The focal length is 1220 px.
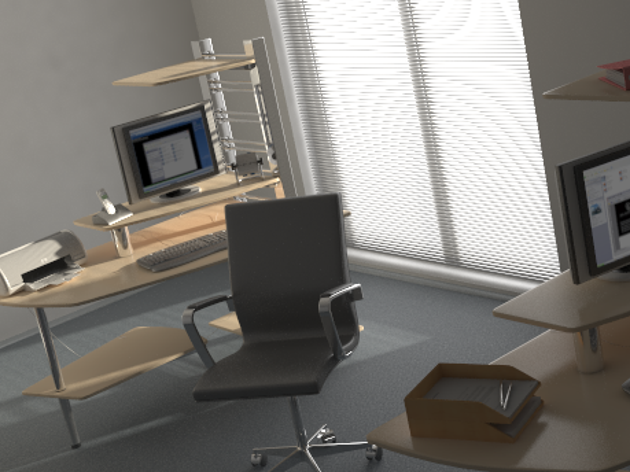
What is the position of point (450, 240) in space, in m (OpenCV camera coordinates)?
(0.73, 0.03, 6.53)

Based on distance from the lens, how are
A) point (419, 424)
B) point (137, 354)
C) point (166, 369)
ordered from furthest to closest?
point (166, 369), point (137, 354), point (419, 424)

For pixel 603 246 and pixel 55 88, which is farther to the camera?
pixel 55 88

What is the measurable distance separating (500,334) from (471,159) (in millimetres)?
940

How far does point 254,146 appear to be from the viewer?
764cm

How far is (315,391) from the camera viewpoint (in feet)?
14.4

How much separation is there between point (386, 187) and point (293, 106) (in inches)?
32.5

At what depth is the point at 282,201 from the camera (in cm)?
485

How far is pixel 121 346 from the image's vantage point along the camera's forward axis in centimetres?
592

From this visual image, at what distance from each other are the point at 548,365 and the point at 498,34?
254cm

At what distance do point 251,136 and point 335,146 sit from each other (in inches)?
29.1

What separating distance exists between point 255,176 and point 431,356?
1222 mm

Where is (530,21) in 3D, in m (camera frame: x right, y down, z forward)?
(0.98, -0.98, 5.45)

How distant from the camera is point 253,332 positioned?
4.97 meters

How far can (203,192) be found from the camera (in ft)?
19.4

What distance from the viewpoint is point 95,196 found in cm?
743

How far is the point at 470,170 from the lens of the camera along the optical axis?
6.21 m

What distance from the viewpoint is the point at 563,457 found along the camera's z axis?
306 cm

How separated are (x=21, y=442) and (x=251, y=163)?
166 centimetres

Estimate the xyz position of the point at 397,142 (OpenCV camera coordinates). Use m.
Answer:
(0.45, -0.51, 6.62)

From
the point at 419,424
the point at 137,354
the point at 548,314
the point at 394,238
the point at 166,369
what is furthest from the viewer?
the point at 394,238

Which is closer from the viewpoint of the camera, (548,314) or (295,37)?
(548,314)

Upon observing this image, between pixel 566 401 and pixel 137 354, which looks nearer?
pixel 566 401
